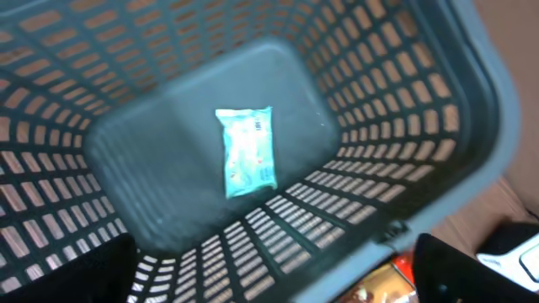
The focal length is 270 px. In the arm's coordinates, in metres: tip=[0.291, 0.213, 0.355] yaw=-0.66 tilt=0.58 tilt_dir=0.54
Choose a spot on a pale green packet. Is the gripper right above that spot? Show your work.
Pale green packet: pixel (248, 135)
Where the gripper would land: (217, 190)
Offset right in the picture: about 0.045 m
Offset up in the picture: about 0.087 m
Picture right, in the arm's axes = (cos(yaw), sin(yaw)) = (cos(-0.66), sin(-0.66)) = (0.790, -0.613)
Picture up, in the arm's axes = (-sin(yaw), cos(yaw)) = (0.613, 0.790)
Move = offset right * picture right + offset up * picture up = 0.045 * (0.790, -0.613) + 0.087 * (0.613, 0.790) = (0.089, 0.041) m
New position = tip + move = (0.291, 0.213) + (0.089, 0.041) = (0.380, 0.254) m
Distance to move = sqrt(0.089^2 + 0.041^2) = 0.098 m
Lined up (within 0.02 m)? 0.098 >= 0.02, so no
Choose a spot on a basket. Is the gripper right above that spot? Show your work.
Basket: pixel (376, 72)
Where the gripper would land: (217, 190)
Offset right in the picture: about 0.177 m
Offset up in the picture: about 0.150 m
Picture right, in the arm's axes = (cos(yaw), sin(yaw)) = (cos(-0.66), sin(-0.66)) = (0.790, -0.613)
Picture up, in the arm's axes = (-sin(yaw), cos(yaw)) = (0.613, 0.790)
Move = offset right * picture right + offset up * picture up = 0.177 * (0.790, -0.613) + 0.150 * (0.613, 0.790) = (0.232, 0.010) m
New position = tip + move = (0.291, 0.213) + (0.232, 0.010) = (0.523, 0.223) m
Distance to move = sqrt(0.232^2 + 0.010^2) = 0.232 m
Lined up (within 0.02 m)? 0.232 >= 0.02, so no
